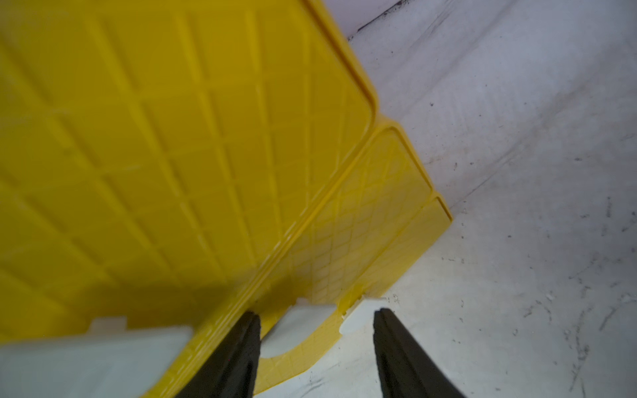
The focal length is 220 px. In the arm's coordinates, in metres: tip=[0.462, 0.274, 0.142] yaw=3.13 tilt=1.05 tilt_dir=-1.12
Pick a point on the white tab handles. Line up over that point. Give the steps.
White tab handles: pixel (300, 320)
Spot straight below the gripper: (316, 321)
Offset right in the image: about -0.013 m
Offset up in the image: about 0.000 m
Image right, in the arm's axes = (cos(yaw), sin(yaw)) = (cos(3.13), sin(3.13)) = (-1.000, 0.012)
Image up, in the arm's axes = (-sin(yaw), cos(yaw)) = (-0.012, -1.000)
Move = offset right * image right + offset up * image up = -0.013 * (-1.000, 0.012) + 0.000 * (-0.012, -1.000) = (0.013, 0.000) m
New position = tip + move = (0.462, 0.274) + (0.013, 0.000) = (0.475, 0.274) m
Length of the move = sqrt(0.013^2 + 0.000^2) = 0.013 m
Lined up before moving (within 0.02 m)? 0.013 < 0.02, so yes
